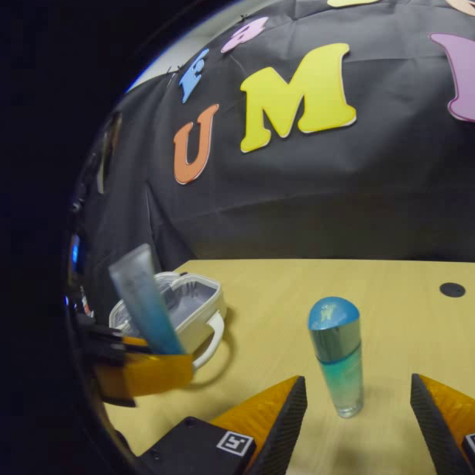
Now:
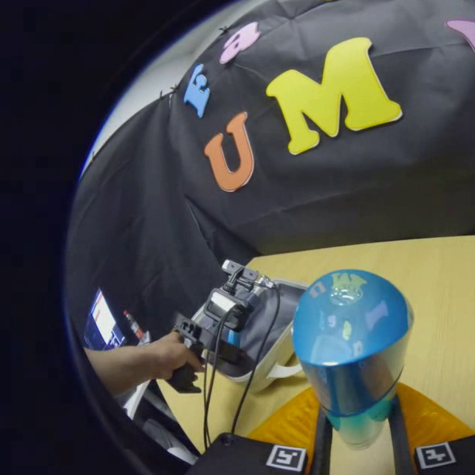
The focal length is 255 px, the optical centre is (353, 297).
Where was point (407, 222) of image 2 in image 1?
[343, 238]
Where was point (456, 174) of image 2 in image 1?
[404, 190]
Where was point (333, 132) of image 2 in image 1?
[284, 133]
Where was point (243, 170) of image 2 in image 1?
[198, 163]
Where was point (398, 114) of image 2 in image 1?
[352, 119]
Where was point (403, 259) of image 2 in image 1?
[328, 278]
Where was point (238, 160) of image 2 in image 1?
[196, 151]
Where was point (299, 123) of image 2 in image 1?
[257, 121]
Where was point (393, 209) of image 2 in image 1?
[329, 222]
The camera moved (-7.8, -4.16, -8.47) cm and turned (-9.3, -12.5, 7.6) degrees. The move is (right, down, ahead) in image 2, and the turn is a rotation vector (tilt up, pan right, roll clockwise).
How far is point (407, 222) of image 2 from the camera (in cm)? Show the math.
Match in image 1: (343, 238)
Lens distortion: too large to triangulate
Depth ≈ 72.3 cm
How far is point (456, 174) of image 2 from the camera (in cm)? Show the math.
Match in image 1: (404, 190)
Lens distortion: too large to triangulate
Depth ≈ 56.6 cm
